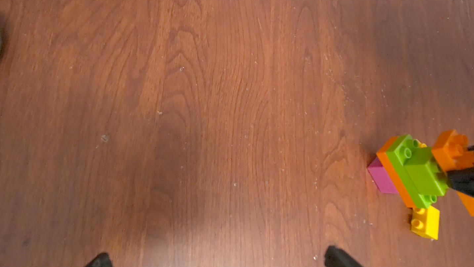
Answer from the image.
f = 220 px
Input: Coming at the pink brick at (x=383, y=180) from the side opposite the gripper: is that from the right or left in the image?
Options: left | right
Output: right
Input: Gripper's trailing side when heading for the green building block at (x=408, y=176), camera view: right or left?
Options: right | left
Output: left
